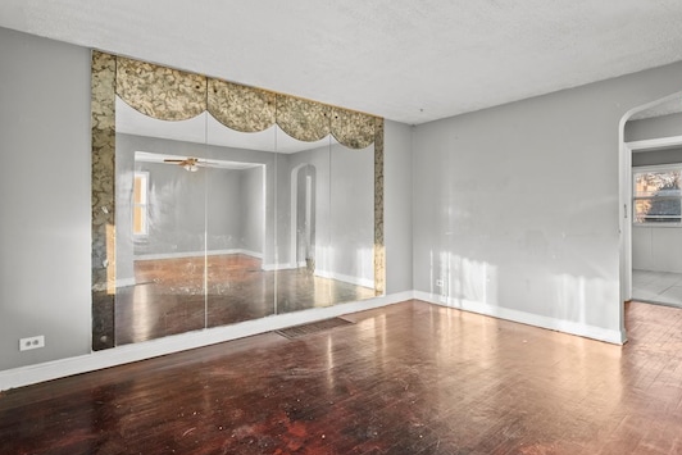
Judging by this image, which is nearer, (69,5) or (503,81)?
(69,5)

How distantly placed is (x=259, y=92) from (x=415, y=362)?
3.17 m

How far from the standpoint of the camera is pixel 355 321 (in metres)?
4.79

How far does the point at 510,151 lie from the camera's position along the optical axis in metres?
4.58

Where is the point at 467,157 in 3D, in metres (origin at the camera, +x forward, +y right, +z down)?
(5.06, 1.69, -0.94)

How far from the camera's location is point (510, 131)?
4557 mm

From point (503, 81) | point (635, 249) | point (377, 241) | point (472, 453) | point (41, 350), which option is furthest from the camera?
point (635, 249)

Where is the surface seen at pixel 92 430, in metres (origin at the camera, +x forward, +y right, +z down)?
(2.50, -1.47, 1.21)

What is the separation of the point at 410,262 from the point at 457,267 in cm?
82

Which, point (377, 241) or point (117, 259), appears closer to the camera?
point (117, 259)

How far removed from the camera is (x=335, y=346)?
388 cm

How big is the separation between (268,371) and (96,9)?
114 inches

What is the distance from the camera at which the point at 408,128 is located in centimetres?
580

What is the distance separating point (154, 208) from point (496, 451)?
3293mm

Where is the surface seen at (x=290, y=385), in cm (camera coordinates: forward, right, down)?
(304, -37, 119)

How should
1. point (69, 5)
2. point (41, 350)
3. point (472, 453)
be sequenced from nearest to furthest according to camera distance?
point (472, 453) → point (69, 5) → point (41, 350)

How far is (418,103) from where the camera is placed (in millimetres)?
4660

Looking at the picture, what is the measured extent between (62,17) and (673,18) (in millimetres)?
4256

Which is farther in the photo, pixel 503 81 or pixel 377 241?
pixel 377 241

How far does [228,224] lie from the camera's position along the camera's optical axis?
13.7 feet

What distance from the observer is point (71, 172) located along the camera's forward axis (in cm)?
327

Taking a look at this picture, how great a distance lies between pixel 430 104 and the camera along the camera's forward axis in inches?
184

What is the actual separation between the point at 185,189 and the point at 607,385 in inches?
156
